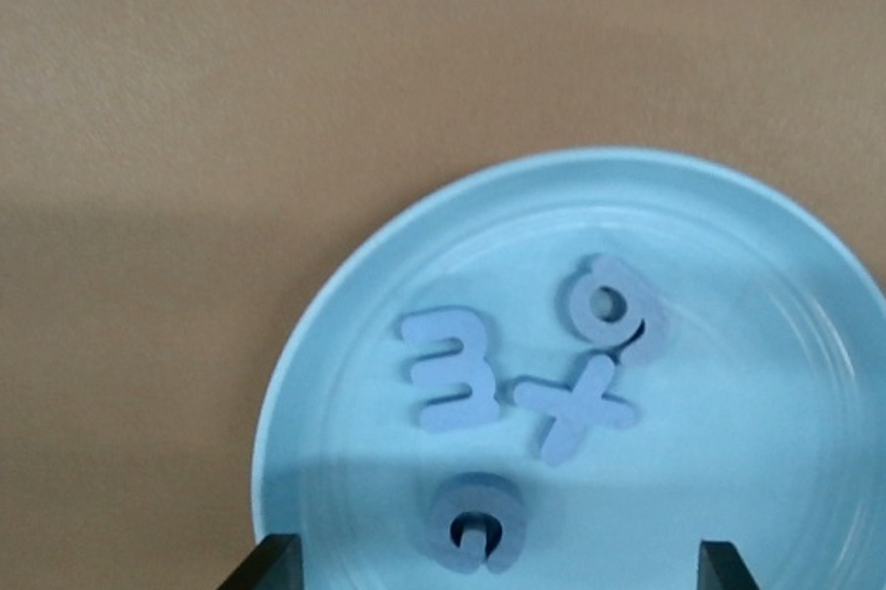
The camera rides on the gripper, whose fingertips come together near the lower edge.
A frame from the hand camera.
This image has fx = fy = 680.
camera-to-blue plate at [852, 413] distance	0.21 metres
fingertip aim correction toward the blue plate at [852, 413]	right 0.11 metres, then up 0.03 metres
